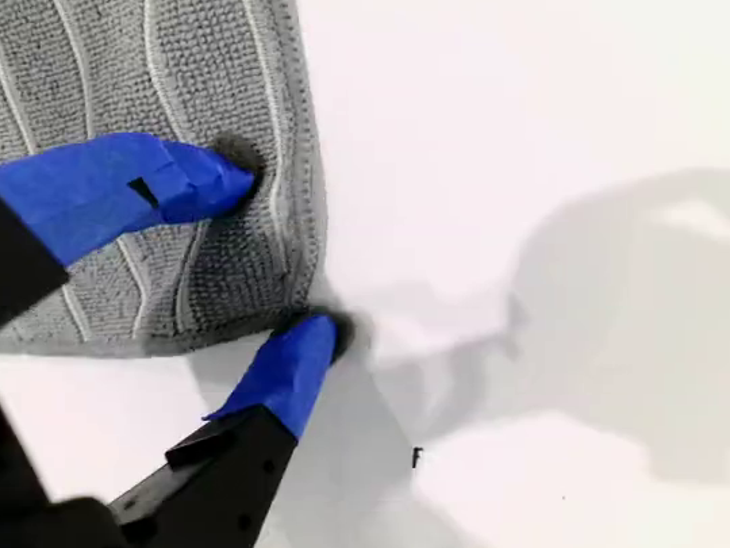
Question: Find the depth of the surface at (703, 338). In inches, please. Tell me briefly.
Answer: The estimated depth of the surface at (703, 338) from the camera is 4.5 inches.

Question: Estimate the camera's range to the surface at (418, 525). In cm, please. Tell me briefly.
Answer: The estimated depth of the surface at (418, 525) from the camera is 14.6 centimeters.

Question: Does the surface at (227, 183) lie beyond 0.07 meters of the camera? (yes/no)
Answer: yes

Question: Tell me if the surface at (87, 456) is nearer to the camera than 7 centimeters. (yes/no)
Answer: no

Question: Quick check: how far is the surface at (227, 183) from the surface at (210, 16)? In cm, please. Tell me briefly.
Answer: The straight-line distance between the surface at (227, 183) and the surface at (210, 16) is 3.5 centimeters.

